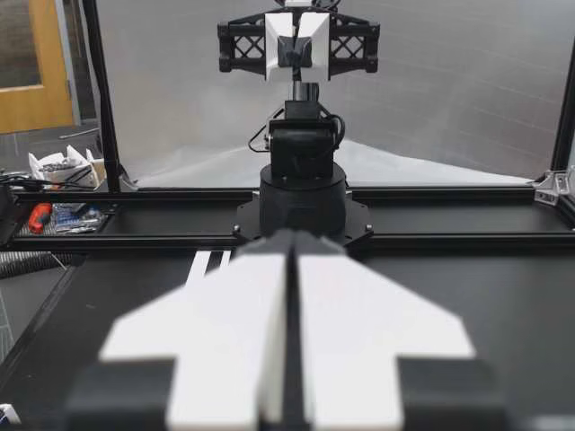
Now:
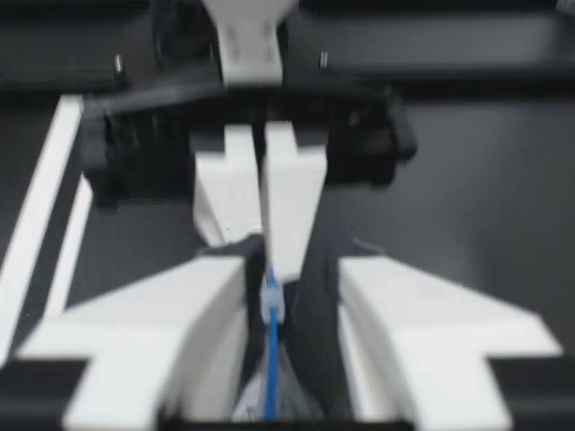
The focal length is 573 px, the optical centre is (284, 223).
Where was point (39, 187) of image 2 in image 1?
[188, 278]
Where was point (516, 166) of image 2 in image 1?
[502, 275]
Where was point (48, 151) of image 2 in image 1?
[192, 261]
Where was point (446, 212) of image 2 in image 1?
[453, 297]
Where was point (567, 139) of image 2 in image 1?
[538, 262]
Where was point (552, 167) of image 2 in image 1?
[528, 276]
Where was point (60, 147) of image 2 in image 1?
[200, 259]
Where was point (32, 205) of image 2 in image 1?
[185, 286]
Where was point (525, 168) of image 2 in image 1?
[508, 276]
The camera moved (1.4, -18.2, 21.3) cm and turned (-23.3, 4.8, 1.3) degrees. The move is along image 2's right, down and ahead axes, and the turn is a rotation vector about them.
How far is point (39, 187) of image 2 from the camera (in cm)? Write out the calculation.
Match in image 1: (188, 278)
Lens distortion: small
Without the rotation = (188, 278) rotated by (23.3, -4.8, -1.3) degrees = (130, 40)
Shift in y = 40 - 187 = -147 px
Pixels from centre = 40 - 223 = -183 px
Depth = (focal length · move down - pixels from centre · move ahead) / shift = (573 · (-18.2) - (-183) · 21.3) / (-147) = (-10428.6 - (-3897.9)) / (-147) = -6530.7 / (-147) = 44.4 cm
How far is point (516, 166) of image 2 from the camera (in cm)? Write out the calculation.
Match in image 1: (502, 275)
Lens distortion: small
Without the rotation = (502, 275) rotated by (23.3, -4.8, -1.3) degrees = (456, 33)
Shift in y = 33 - 166 = -133 px
Pixels from centre = 33 - 223 = -190 px
Depth = (focal length · move down - pixels from centre · move ahead) / shift = (573 · (-18.2) - (-190) · 21.3) / (-133) = (-10428.6 - (-4047)) / (-133) = -6381.6 / (-133) = 48.0 cm
